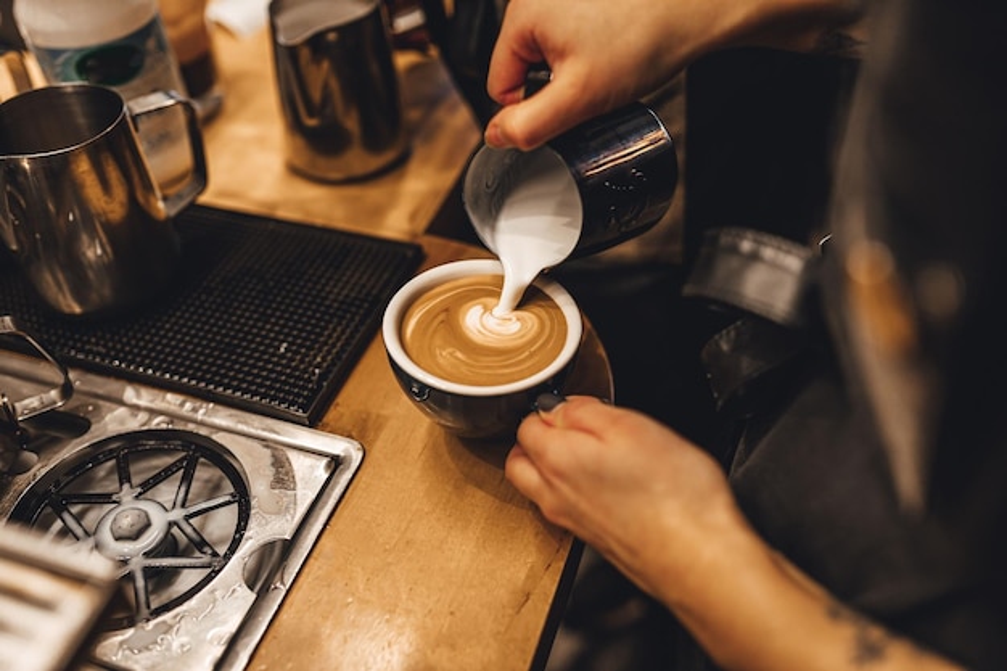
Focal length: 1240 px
Input: does the spot at pixel (x=423, y=153) sit closer to the lens than the milk pitcher at (x=575, y=189) does
Output: no
Input: Need depth of the spot at pixel (x=100, y=219) from the camera. Reply in plain English.
Output: It's roughly 0.658 m from the lens.
Input: Need depth of the espresso crema from the camera. Reply in plain English.
Output: The espresso crema sits about 0.627 m away.
Input: how about the spot at pixel (x=304, y=375), is it farther than 1 m from the camera
Output: no
